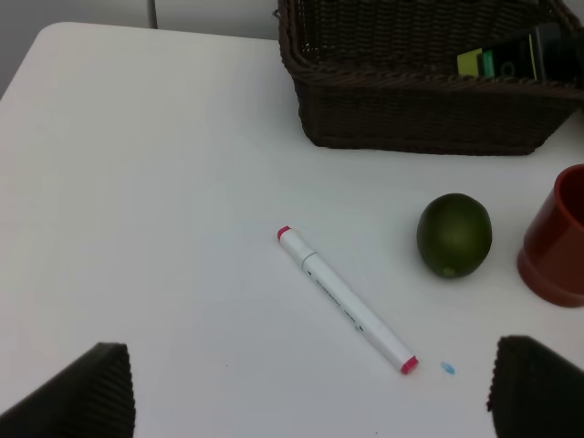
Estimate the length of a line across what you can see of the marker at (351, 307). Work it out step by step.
Physical span ≈ 15.9 cm
Endpoints: (279, 230), (411, 370)
Apparent span = √((411 − 279)² + (370 − 230)²) = 192 px
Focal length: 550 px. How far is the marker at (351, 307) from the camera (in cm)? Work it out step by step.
Depth = focal length × physical span ÷ apparent span = 550 × 15.9 ÷ 192 = 45.5 cm
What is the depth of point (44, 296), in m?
0.43
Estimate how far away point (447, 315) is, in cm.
45.9
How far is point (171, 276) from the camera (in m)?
0.45
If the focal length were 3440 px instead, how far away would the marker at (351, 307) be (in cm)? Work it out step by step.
Depth = focal length × physical span ÷ apparent span = 3440 × 15.9 ÷ 192 = 284.9 cm
